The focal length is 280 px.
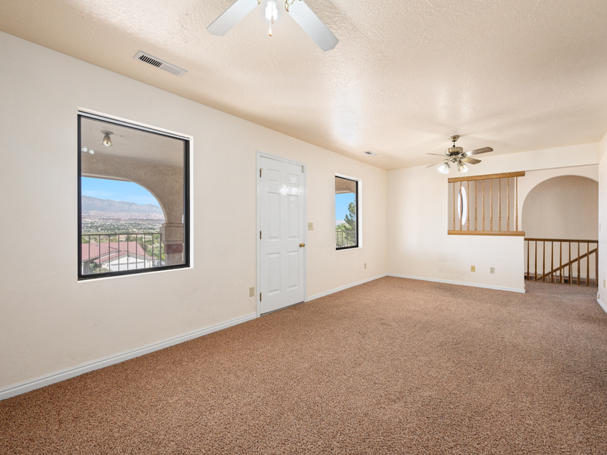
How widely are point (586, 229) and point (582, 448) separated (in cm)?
751

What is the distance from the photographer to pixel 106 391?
2.12 metres

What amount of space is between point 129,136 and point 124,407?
102 inches

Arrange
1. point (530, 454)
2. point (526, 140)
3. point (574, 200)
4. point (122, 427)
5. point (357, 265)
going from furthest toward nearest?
point (574, 200), point (357, 265), point (526, 140), point (122, 427), point (530, 454)

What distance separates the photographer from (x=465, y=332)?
10.2ft

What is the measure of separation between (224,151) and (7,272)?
2.11 meters

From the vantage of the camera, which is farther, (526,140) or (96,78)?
(526,140)

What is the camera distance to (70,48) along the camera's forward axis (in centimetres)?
223

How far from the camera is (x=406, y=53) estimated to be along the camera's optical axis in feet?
7.10

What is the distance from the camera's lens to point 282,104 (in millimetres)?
3114

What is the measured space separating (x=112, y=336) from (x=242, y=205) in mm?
1827

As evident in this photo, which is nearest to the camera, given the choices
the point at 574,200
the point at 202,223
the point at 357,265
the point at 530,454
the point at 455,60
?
the point at 530,454

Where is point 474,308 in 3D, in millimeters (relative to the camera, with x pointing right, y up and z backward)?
(2474, -1166, -3996)

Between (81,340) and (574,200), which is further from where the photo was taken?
(574,200)

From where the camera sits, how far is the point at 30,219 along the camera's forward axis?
2.18 meters

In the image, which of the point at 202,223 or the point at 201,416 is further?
the point at 202,223

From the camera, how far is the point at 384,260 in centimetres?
648

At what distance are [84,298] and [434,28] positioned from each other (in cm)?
333

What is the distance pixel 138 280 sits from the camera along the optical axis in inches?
106

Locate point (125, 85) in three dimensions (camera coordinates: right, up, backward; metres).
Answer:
(-1.59, 1.28, -2.63)

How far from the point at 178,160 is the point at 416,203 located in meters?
4.77

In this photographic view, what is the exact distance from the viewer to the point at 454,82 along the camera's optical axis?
2.57m

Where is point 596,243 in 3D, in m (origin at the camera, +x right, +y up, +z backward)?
(6.59, -0.36, -6.09)
